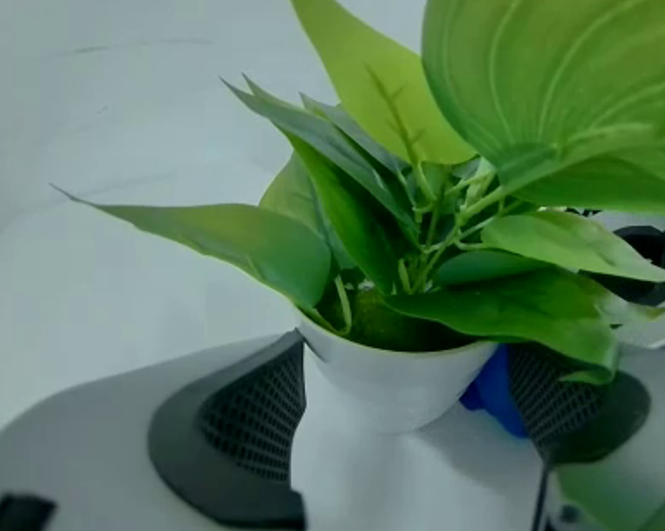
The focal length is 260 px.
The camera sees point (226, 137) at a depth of 63 centimeters.
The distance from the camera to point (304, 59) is 61 centimeters.
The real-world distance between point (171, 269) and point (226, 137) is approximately 37 centimeters.
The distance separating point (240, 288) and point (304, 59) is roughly 64 centimeters.
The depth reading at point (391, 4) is 62 centimeters.
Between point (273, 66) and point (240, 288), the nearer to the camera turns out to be point (240, 288).
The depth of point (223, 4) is 44 centimeters.
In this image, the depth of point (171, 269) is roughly 45 centimeters.
